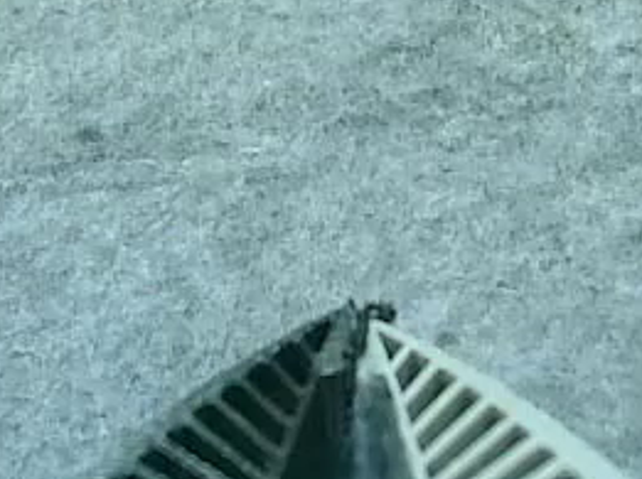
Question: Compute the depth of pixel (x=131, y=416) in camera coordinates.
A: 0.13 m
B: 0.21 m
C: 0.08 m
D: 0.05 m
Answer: B

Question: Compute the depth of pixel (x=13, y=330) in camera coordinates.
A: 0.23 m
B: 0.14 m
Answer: A

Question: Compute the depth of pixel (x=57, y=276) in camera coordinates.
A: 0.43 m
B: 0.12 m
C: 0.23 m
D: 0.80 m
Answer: C

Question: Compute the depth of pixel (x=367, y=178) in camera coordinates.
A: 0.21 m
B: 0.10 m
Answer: A

